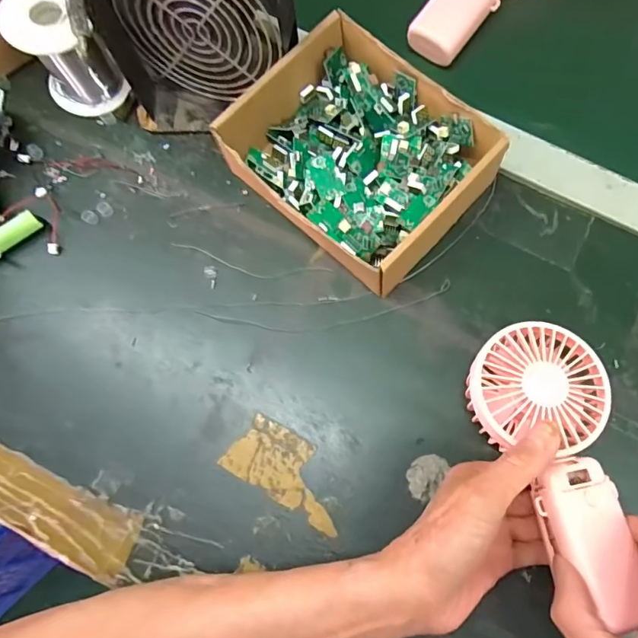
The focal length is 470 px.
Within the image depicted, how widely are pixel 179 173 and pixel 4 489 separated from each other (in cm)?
25.8

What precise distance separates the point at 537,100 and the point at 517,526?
68.7 cm

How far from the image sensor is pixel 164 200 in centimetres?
39.9

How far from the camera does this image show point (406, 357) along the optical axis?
1.107 feet

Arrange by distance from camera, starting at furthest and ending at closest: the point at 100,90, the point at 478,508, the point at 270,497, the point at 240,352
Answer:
1. the point at 100,90
2. the point at 240,352
3. the point at 270,497
4. the point at 478,508

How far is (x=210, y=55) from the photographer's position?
38.0 cm

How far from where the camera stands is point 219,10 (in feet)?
1.120

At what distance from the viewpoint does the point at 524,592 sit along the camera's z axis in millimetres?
283

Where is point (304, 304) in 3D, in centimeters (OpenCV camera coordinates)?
(-0.8, -0.9, 36.1)

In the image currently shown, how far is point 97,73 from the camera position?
0.416 m

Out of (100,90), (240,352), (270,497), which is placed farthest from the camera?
(100,90)

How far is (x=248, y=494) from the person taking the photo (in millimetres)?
327

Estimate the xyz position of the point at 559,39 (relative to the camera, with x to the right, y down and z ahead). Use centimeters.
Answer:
(35.8, -40.8, 68.7)

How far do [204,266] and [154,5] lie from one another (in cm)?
17.1

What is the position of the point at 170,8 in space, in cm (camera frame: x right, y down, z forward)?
(-9.4, -20.3, 35.2)

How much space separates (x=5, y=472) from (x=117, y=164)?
240 millimetres

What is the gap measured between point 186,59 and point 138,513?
327mm

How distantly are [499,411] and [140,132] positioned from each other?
14.00 inches

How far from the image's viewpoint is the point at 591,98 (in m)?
0.702

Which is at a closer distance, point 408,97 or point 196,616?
point 196,616

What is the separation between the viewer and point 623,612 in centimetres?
21.9

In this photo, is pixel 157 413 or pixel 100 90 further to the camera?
pixel 100 90
